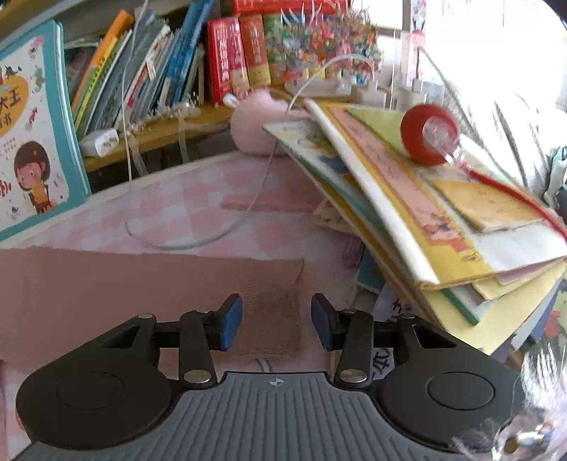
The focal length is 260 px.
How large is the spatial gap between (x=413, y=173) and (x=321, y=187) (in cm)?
6.6

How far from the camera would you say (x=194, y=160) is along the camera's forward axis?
1.103ft

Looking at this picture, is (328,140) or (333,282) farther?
(328,140)

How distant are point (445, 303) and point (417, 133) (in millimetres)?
116

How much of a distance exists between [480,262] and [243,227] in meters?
0.185

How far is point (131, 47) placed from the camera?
0.261 metres

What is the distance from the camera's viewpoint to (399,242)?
0.107m

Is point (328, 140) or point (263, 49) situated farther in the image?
point (263, 49)

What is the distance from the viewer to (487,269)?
0.312 feet

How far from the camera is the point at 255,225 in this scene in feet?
0.763

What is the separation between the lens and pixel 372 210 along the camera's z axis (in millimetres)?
143

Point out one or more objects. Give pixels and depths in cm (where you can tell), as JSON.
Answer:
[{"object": "white cable", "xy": [198, 244]}, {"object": "pink sleeve", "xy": [142, 284], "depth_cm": 19.3}]

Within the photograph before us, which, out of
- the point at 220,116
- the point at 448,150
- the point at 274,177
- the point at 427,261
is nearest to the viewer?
the point at 427,261

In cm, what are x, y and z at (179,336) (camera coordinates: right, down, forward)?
(-3.2, 3.4, 8.1)

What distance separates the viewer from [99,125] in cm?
30.4

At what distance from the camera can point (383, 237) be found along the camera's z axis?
0.131 metres

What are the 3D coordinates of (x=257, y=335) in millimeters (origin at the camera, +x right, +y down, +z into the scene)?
(-11, 63, 161)

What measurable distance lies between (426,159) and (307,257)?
0.117 meters
